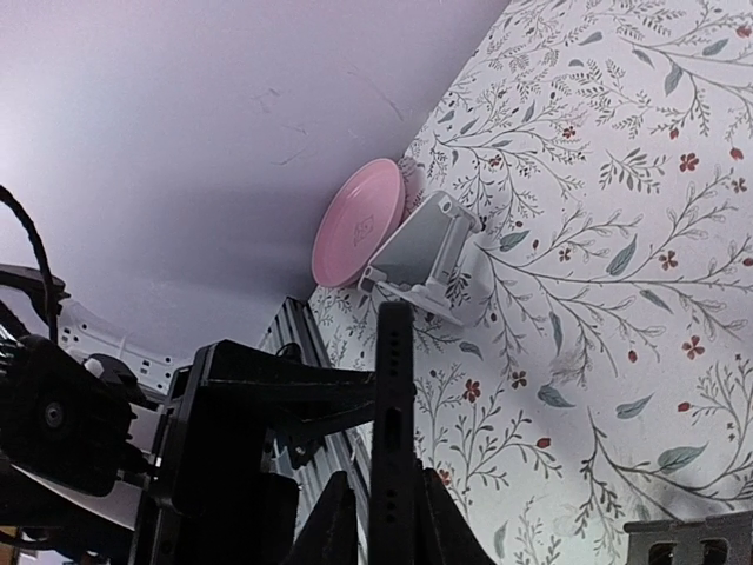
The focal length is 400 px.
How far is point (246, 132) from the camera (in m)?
0.551
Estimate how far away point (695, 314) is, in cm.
19.2
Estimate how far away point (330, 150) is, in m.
0.608
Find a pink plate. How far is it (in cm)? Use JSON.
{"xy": [365, 212], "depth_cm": 57.4}
